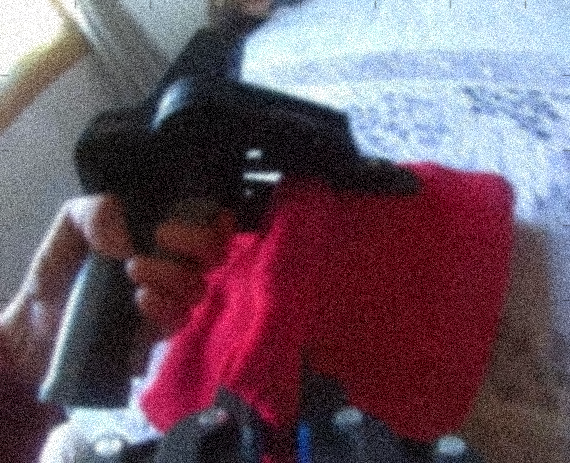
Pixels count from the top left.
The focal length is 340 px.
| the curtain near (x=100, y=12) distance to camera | 966 millimetres. |
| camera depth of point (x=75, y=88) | 1076 millimetres. |
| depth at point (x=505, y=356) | 198 millimetres. |
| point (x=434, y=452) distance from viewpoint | 60 millimetres. |
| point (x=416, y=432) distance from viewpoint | 131 millimetres. |
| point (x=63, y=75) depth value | 1024 millimetres. |
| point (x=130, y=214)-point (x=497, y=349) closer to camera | Point (x=130, y=214). |
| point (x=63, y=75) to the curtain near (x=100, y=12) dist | 295 millimetres. |
